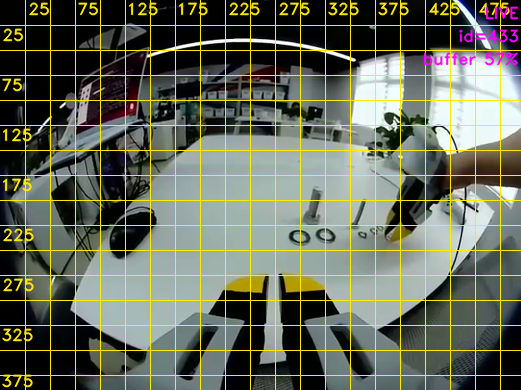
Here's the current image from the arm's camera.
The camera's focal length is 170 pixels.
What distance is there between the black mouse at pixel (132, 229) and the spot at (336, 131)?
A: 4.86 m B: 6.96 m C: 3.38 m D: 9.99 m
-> C
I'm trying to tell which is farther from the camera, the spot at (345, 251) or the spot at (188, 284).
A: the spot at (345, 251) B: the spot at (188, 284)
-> A
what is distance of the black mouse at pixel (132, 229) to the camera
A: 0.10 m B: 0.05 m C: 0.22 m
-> C
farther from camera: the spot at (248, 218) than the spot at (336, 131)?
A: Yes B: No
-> B
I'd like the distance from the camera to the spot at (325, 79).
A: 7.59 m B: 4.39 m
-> B
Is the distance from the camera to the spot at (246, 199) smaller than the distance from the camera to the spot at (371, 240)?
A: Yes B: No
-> B
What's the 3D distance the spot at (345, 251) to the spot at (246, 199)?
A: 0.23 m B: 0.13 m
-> A
